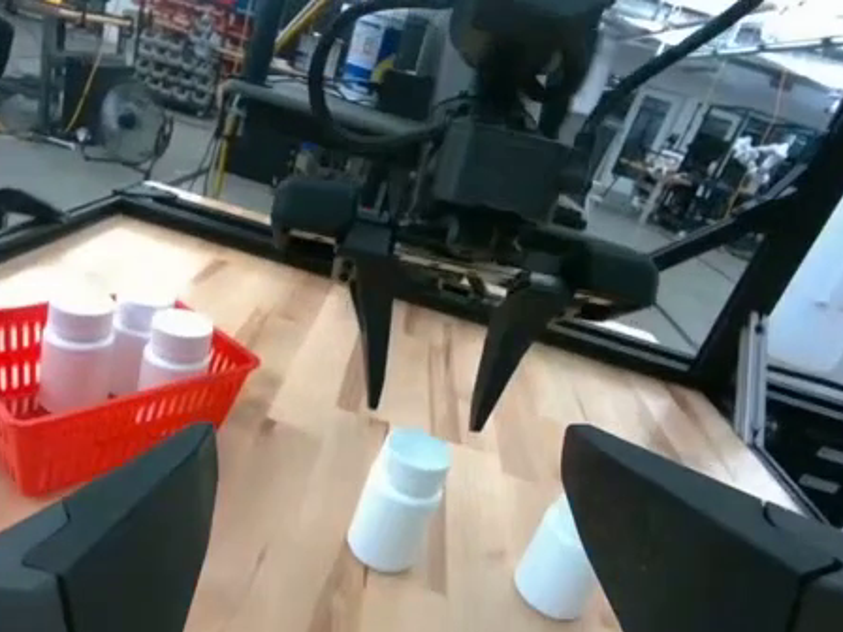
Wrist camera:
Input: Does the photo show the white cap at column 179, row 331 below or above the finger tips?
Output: above
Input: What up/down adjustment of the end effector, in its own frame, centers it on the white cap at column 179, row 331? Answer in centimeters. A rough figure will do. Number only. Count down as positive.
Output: 6
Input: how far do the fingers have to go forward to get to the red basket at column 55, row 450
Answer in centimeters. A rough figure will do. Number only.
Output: 16
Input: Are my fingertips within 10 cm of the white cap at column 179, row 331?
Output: nope
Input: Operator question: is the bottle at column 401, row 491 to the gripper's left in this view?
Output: nope
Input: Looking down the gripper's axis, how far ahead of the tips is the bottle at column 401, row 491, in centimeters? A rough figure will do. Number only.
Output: 16
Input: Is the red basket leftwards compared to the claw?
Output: yep
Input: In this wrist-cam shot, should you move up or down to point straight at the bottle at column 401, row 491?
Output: down
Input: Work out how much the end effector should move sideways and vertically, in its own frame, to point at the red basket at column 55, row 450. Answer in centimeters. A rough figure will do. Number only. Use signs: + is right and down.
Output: -15, 9
